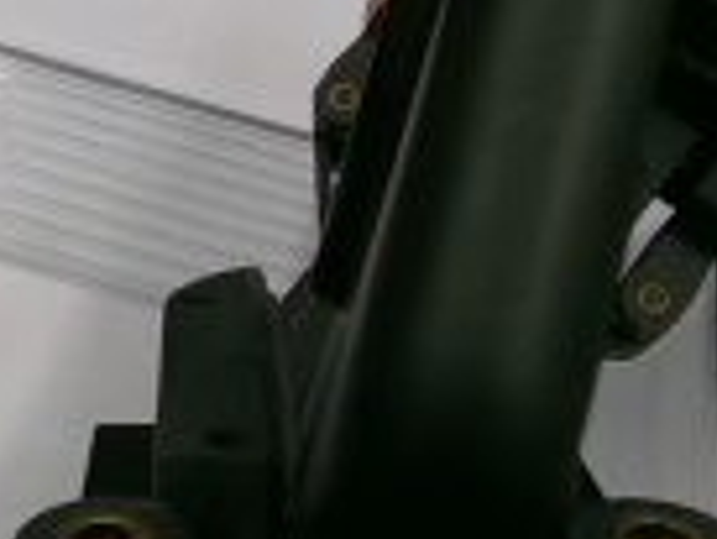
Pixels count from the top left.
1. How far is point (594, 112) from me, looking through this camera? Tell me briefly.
Maybe 7.4 centimeters.
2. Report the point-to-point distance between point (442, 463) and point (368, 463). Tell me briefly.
Straight line: 0.5 centimeters.
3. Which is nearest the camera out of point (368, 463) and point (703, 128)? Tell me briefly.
Point (368, 463), I think.
